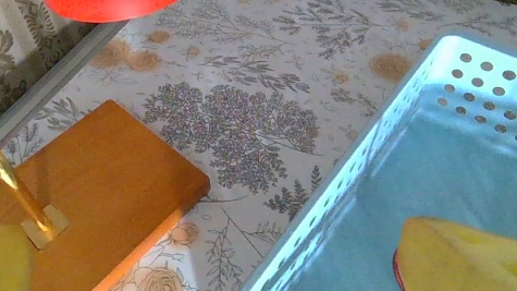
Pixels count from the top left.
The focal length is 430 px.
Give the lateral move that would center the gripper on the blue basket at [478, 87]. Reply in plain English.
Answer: Approximately 203 mm right.
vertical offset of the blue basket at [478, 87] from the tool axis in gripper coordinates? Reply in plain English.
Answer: You'd move 66 mm down.
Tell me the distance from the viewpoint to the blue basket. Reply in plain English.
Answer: 316 mm from the camera.
